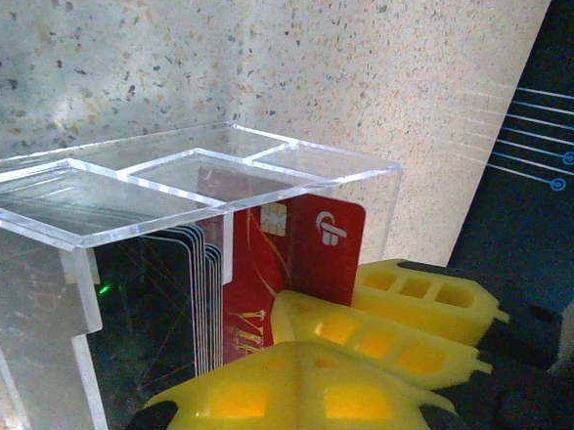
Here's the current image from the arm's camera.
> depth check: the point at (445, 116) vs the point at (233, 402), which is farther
The point at (445, 116)
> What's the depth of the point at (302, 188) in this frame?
4.3 in
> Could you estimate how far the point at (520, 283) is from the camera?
22.1 in
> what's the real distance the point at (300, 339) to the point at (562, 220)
22.2 in
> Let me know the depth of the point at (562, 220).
20.4 in
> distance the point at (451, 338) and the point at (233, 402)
2.6 in
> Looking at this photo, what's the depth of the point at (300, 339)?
4.0 in
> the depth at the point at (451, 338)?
4.1 in
